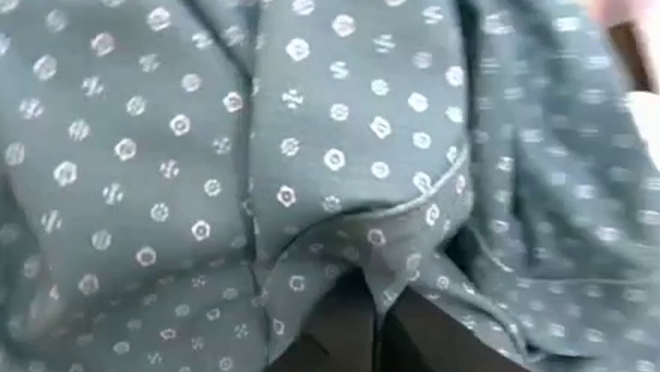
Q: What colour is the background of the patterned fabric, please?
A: Grey-blue
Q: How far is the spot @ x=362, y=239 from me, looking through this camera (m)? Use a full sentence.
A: The camera sees the spot @ x=362, y=239 at a depth of 0.09 metres.
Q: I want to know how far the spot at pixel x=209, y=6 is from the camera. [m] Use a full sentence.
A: Measured from the camera, the spot at pixel x=209, y=6 is 0.11 metres away.
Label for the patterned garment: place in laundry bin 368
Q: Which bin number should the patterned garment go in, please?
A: Bin 368
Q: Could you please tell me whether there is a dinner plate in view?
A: No, there is no dinner plate in view.
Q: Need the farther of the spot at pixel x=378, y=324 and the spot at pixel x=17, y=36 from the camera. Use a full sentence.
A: Comparing how far the spot at pixel x=378, y=324 and the spot at pixel x=17, y=36 are from the camera, the farther is the spot at pixel x=17, y=36.
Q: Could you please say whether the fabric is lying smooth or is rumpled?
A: The fabric is rumpled, with folds and creases.
